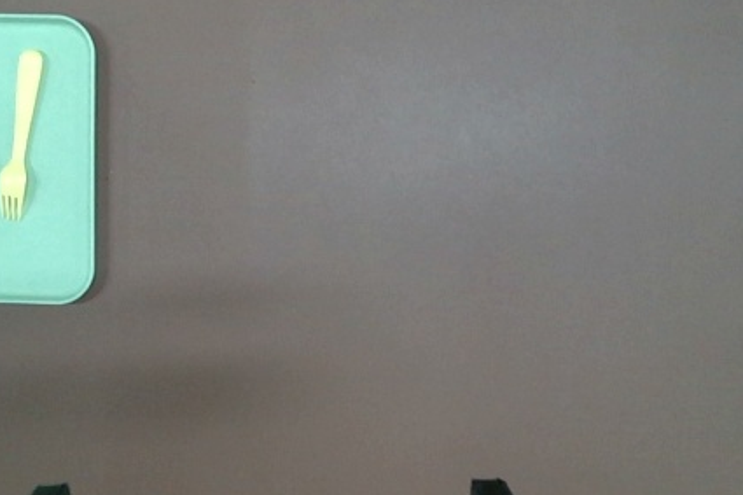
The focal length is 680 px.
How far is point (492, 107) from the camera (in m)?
0.62
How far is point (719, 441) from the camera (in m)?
0.65
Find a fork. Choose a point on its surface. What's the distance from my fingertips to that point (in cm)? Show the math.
Where the fingertips would meet: pixel (272, 492), depth: about 16.4 cm
Fork: pixel (11, 181), depth: about 62.7 cm
Forward = object depth - fingertip depth = 62.7 - 16.4 = 46.3 cm
Right of the fingertips: about -27.4 cm
Down from the fingertips: about -12.0 cm
Total distance = sqrt(forward^2 + right^2 + down^2) = sqrt(46.3^2 + (-27.4)^2 + (-12.0)^2) = 55.1 cm
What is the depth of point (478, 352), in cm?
64.1
